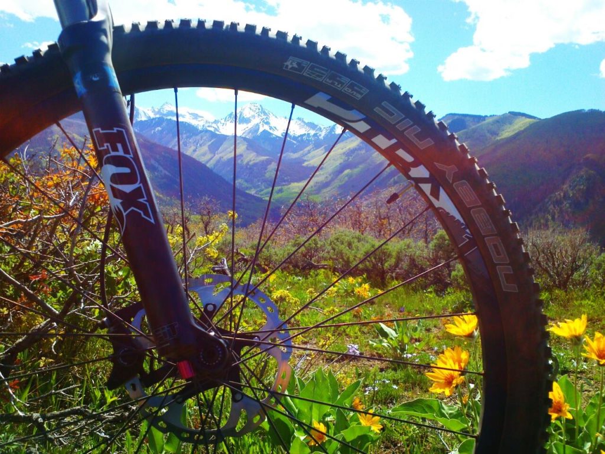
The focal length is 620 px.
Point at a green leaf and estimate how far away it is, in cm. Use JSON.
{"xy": [433, 412], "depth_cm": 77.5}
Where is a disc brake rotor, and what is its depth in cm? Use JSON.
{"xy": [240, 400], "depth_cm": 69.5}
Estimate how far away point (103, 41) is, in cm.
59.6
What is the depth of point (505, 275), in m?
0.629
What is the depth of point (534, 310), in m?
0.625
